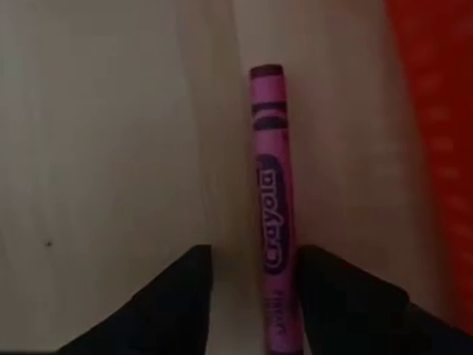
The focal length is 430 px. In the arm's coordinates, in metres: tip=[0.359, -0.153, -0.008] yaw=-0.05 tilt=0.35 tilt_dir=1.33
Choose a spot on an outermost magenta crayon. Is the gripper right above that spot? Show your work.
Outermost magenta crayon: at (285, 338)
Where the gripper would land: (261, 268)
Offset right in the image ≈ 0.005 m
Offset up in the image ≈ -0.015 m
Image right, in the arm's axes = (cos(yaw), sin(yaw)) = (cos(-0.05), sin(-0.05)) = (0.999, -0.050)
Image up, in the arm's axes = (-sin(yaw), cos(yaw)) = (0.050, 0.999)
Move = offset right × image right + offset up × image up = 0.005 × (0.999, -0.050) + (-0.015) × (0.050, 0.999) = (0.004, -0.015) m
Target = tip + move = (0.359, -0.153) + (0.004, -0.015) = (0.363, -0.168) m
Distance to move = √(0.004² + (-0.015)²) = 0.016 m
Lined up (within 0.02 m)? 0.016 < 0.02, so yes
